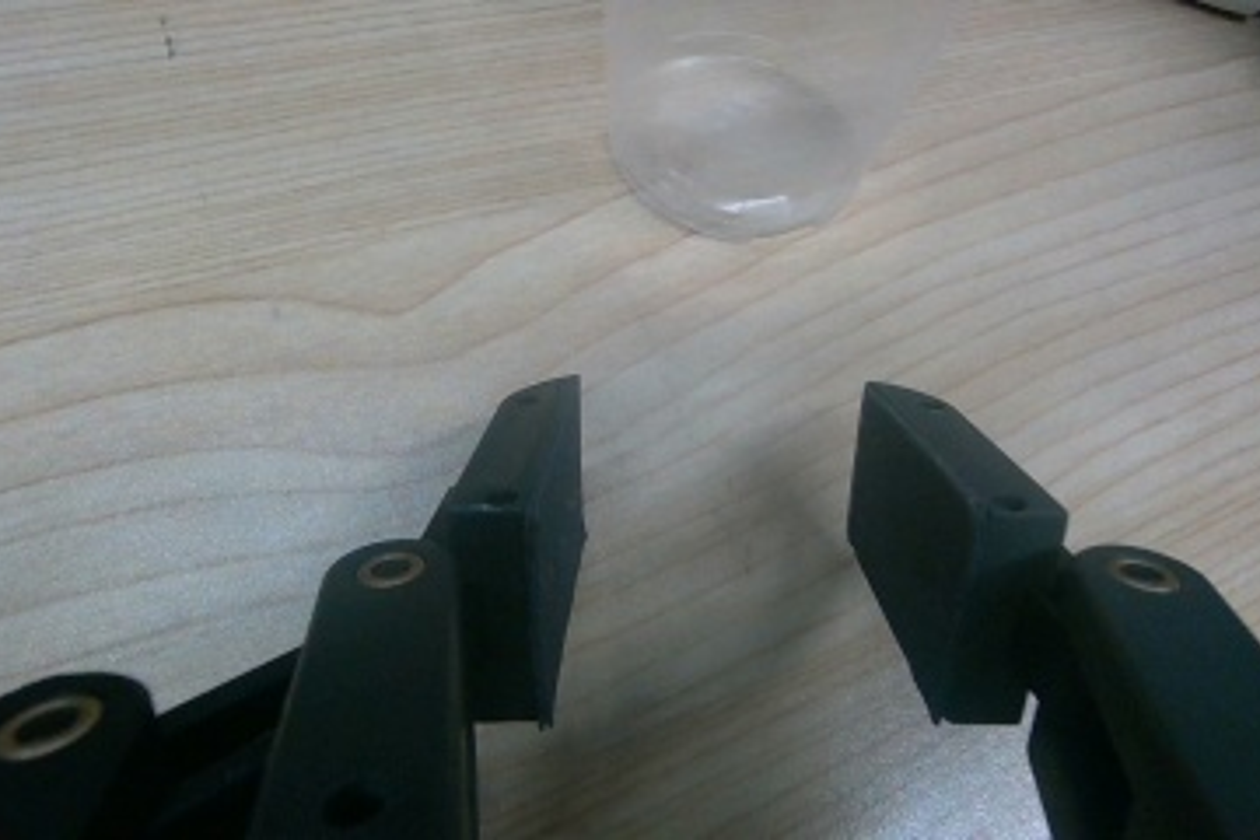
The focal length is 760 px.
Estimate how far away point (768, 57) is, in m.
0.160
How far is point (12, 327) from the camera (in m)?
0.116
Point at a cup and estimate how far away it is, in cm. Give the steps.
Location: (761, 85)
Opposite edges: (610, 120), (894, 120)
Size in pixels = 894 - 610 = 284 px
Physical size: about 5.8 cm
Distance from the camera = focal length * physical size / size in pixels = 760 * 5.8 / 284 = 15.5 cm
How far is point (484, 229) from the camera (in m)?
0.132
